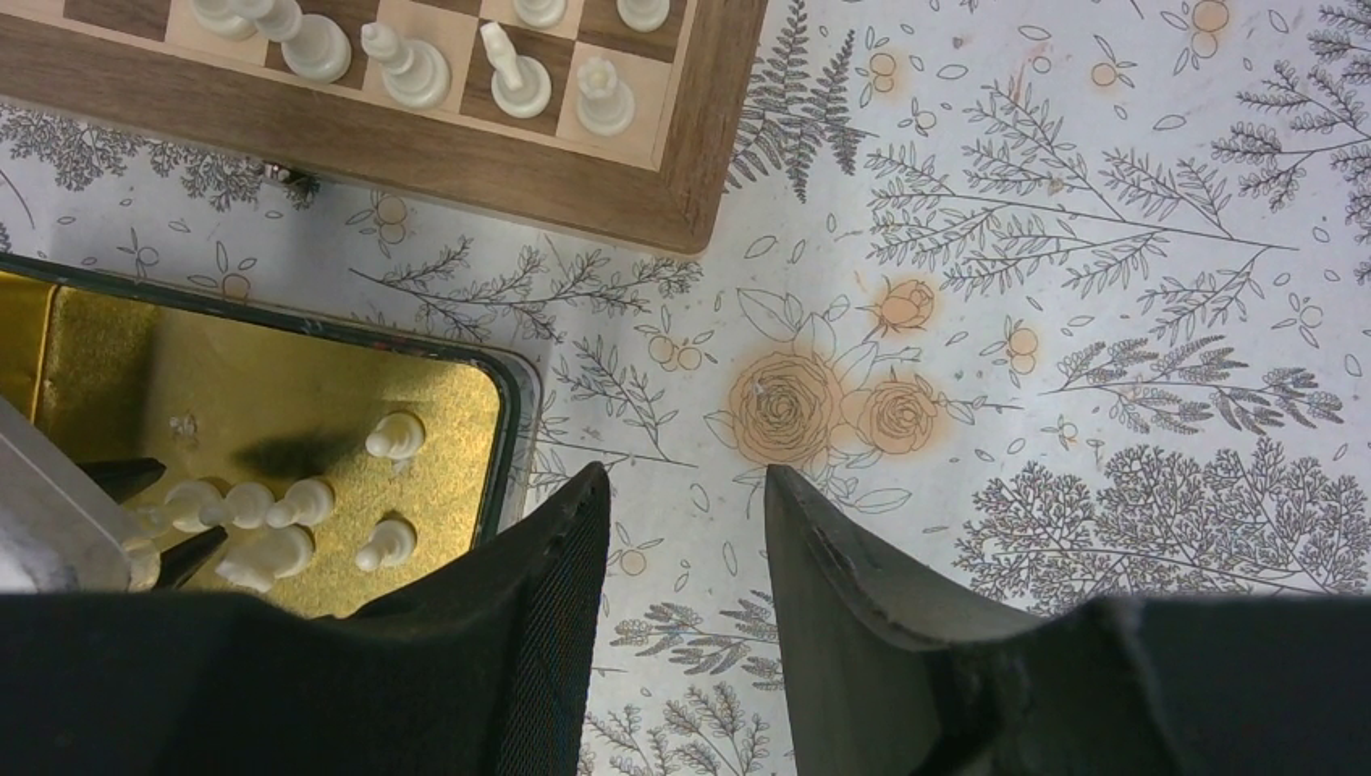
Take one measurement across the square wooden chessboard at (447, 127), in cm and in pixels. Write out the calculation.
Physical span ≈ 19.1 cm
Edge pixels: (125, 127), (736, 127)
Span in the image = 736 - 125 = 611 px
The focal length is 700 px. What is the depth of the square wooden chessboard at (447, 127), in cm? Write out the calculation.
Distance from the camera = focal length · physical span / span in the image = 700 · 19.1 / 611 = 21.9 cm
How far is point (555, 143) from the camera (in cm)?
21.8
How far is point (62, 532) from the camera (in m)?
0.085
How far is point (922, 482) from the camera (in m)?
0.253
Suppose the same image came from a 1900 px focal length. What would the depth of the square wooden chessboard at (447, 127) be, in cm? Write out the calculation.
Distance from the camera = focal length · physical span / span in the image = 1900 · 19.1 / 611 = 59.4 cm
